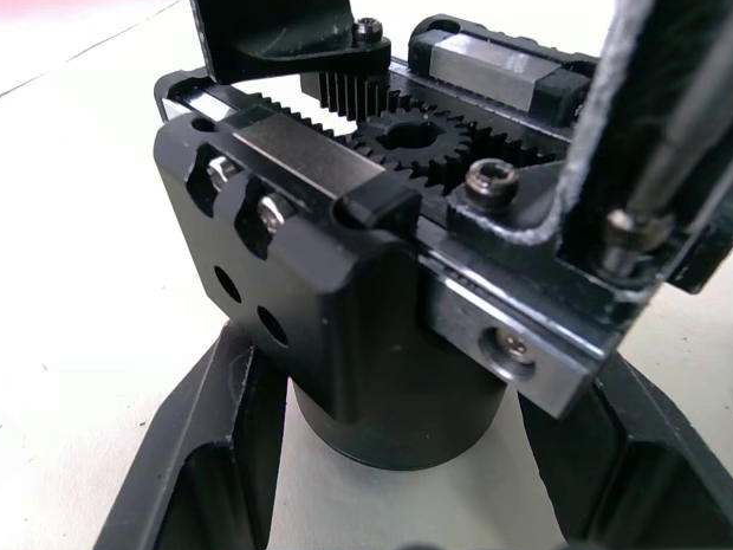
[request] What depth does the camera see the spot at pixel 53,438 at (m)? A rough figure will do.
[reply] Roughly 0.10 m.
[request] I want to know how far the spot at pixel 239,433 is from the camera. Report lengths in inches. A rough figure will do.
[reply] Roughly 2 in.
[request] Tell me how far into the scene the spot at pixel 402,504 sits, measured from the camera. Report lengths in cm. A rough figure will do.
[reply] 9 cm, roughly.
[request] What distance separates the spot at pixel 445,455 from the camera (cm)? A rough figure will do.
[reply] It's 9 cm away.
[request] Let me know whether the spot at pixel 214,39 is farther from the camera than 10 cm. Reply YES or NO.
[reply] NO
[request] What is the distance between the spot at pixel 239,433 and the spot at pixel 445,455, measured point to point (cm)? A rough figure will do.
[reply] ~5 cm
